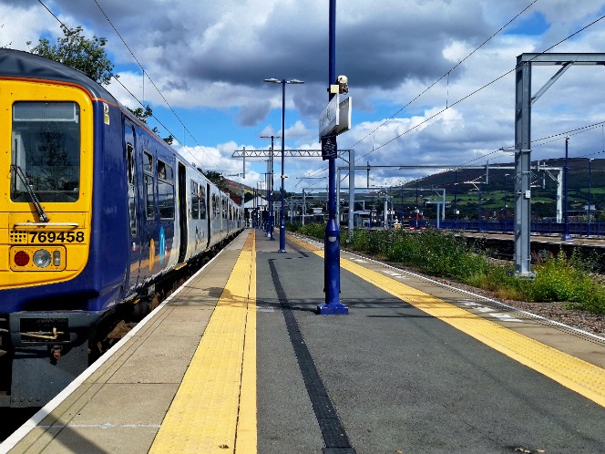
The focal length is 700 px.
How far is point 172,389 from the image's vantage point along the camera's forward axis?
5.89m

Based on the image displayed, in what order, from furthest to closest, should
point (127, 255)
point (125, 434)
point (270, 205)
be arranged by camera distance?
point (270, 205), point (127, 255), point (125, 434)

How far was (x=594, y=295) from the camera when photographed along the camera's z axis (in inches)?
495

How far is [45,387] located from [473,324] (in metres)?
6.31

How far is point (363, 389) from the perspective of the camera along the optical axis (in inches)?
246

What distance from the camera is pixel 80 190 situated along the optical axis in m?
5.96

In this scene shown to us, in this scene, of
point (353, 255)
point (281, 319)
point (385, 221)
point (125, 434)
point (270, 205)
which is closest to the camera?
point (125, 434)

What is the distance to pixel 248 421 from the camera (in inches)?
201

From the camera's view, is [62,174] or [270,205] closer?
[62,174]

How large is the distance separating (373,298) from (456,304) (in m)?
1.54

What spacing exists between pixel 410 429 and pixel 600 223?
57187 millimetres

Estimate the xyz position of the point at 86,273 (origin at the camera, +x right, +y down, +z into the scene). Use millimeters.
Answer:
(-1857, 396, 5887)

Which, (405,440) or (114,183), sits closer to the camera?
(405,440)

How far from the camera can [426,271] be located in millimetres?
21152

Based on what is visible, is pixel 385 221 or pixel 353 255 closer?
pixel 353 255

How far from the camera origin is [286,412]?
17.8ft

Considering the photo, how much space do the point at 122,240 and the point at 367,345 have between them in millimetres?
3169

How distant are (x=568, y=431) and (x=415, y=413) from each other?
1084mm

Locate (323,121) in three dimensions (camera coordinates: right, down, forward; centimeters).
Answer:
(32, -170, 1142)

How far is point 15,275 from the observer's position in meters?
5.76

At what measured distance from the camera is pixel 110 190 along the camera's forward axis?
253 inches

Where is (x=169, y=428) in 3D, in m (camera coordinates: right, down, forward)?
(-0.94, 1.41, 4.87)

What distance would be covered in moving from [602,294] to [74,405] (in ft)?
32.4
